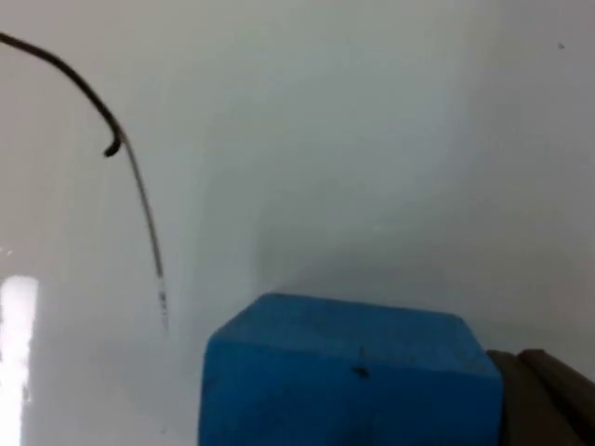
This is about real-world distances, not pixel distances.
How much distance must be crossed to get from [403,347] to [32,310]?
10.9 cm

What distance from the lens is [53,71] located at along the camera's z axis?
157mm

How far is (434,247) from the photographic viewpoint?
0.14 metres

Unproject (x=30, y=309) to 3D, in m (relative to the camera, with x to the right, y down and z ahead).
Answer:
(-0.075, 0.020, 0.162)

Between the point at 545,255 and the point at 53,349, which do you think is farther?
the point at 53,349

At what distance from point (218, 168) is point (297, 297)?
40 millimetres

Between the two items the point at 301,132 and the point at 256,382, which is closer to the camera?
the point at 256,382

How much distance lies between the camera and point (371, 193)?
14.5 cm

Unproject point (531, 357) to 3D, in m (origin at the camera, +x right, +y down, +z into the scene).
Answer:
(0.047, 0.023, 0.113)

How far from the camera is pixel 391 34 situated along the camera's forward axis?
14.2cm

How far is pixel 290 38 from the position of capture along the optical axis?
5.75 inches

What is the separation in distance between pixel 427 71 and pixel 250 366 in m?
0.09

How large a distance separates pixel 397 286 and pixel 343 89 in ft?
0.17

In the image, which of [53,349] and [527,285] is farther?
[53,349]

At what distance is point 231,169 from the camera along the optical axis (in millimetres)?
150

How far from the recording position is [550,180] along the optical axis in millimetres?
138

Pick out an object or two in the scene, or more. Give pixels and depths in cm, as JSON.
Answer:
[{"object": "blue cube", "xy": [349, 376], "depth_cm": 9.6}]

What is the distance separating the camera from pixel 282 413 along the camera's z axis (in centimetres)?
9.8
